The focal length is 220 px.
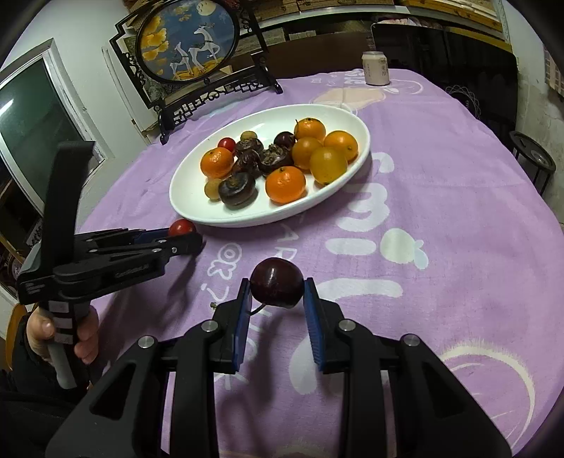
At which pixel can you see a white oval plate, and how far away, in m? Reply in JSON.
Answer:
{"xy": [183, 201], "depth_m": 0.239}

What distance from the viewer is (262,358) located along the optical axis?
12.7 centimetres

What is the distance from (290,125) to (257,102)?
274 mm

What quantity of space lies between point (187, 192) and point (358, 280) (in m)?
0.225

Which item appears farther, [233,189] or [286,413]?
[233,189]

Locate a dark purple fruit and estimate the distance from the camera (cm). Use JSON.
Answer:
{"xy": [276, 286], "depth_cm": 10.9}

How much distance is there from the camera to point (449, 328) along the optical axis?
9.6cm

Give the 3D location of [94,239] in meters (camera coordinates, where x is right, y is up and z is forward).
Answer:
(-0.168, -0.009, 0.144)

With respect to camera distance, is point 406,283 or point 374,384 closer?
point 374,384

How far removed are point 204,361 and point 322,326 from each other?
0.151ft

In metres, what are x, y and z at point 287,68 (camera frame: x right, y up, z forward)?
(0.045, 0.923, 0.993)

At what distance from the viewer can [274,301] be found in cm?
11.0

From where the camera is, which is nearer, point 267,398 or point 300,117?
point 267,398

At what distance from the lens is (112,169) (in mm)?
1073

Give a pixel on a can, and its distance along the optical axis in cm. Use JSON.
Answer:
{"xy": [376, 67], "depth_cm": 36.5}

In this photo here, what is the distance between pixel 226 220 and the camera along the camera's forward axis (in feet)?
0.561

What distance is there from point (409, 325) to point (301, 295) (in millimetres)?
75

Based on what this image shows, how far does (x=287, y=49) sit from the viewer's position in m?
0.899

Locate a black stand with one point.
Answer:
(186, 45)

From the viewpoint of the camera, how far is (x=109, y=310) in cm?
18.8

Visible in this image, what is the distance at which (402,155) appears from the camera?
21.0cm
